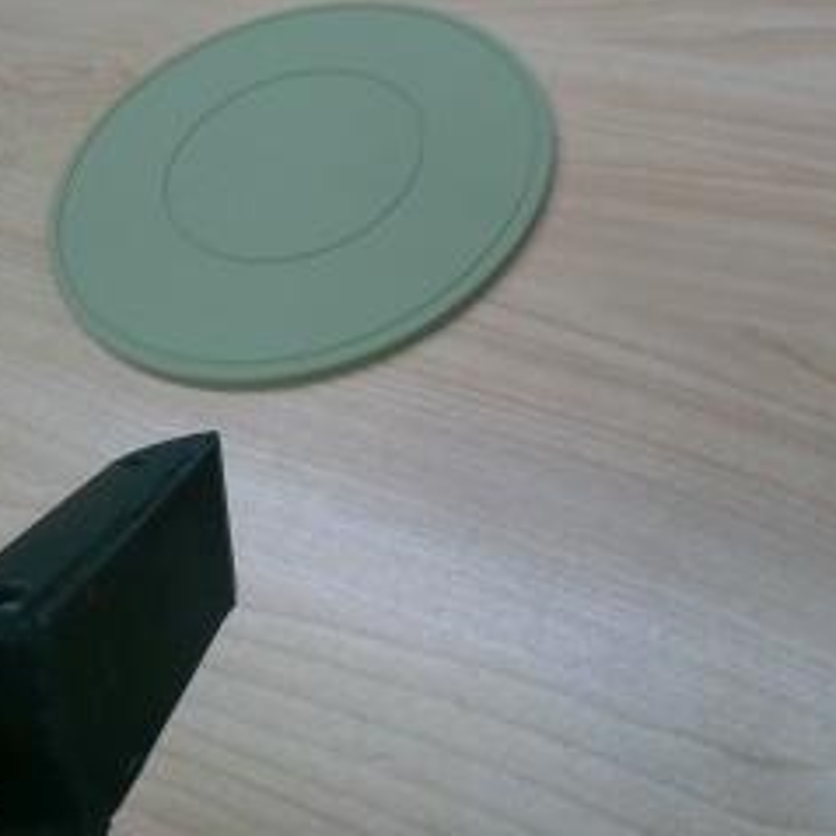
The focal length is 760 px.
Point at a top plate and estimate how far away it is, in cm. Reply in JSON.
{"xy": [299, 197], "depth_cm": 23.4}
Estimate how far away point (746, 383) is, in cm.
18.6
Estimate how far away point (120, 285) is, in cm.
22.6
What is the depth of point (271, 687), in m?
0.165
